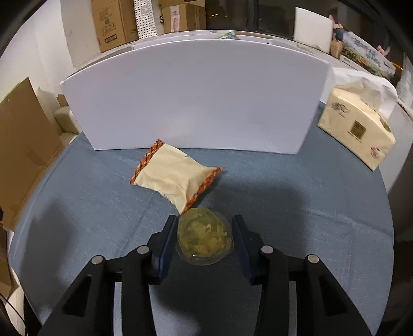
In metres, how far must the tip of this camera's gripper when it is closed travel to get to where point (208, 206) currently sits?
0.017

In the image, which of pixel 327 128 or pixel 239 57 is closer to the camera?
pixel 239 57

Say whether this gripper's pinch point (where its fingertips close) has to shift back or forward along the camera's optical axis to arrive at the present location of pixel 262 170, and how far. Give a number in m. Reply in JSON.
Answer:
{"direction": "forward", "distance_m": 0.031}

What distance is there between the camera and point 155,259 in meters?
0.071

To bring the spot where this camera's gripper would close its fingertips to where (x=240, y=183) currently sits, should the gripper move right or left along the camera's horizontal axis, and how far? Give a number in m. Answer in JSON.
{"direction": "right", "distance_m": 0.035}

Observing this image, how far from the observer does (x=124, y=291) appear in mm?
47

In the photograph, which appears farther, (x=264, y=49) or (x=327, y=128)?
(x=327, y=128)

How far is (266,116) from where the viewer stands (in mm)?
137

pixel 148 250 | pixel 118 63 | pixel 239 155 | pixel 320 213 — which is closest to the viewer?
pixel 148 250

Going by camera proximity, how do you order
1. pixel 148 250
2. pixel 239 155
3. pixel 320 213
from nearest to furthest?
1. pixel 148 250
2. pixel 320 213
3. pixel 239 155

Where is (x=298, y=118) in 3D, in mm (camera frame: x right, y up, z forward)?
(95, 60, 130)

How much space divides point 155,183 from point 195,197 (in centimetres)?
4.0

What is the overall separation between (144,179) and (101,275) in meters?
0.105

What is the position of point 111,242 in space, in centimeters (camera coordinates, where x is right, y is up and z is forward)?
(-8.6, -5.9, 12.1)

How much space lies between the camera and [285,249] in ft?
0.366

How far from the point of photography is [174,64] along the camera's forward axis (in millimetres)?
102

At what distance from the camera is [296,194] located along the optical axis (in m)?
0.141

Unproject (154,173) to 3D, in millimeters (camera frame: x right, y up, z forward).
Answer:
(-47, 5, 146)

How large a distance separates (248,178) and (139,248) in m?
0.119

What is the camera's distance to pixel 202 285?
3.97 inches

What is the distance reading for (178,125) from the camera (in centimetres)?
15.7

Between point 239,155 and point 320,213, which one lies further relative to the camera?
point 239,155

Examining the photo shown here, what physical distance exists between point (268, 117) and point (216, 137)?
5.9 centimetres

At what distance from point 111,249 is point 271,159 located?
19.1 cm

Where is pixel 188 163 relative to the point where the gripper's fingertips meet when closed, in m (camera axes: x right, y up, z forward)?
(-0.015, 0.051, 0.019)

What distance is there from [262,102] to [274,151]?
0.067 m

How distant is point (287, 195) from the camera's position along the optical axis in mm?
141
